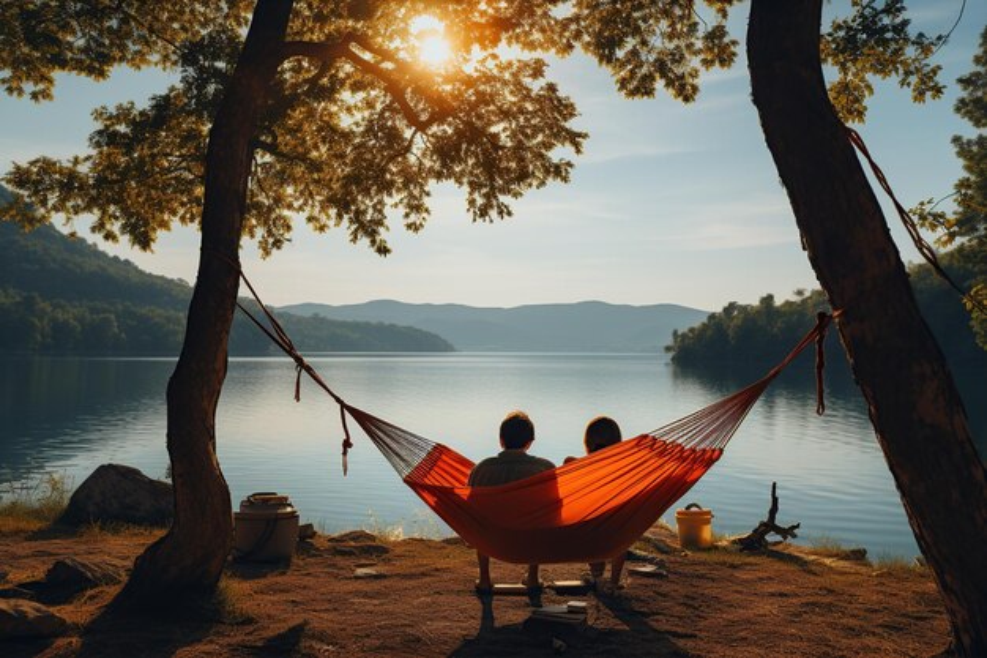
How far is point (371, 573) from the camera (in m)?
6.578
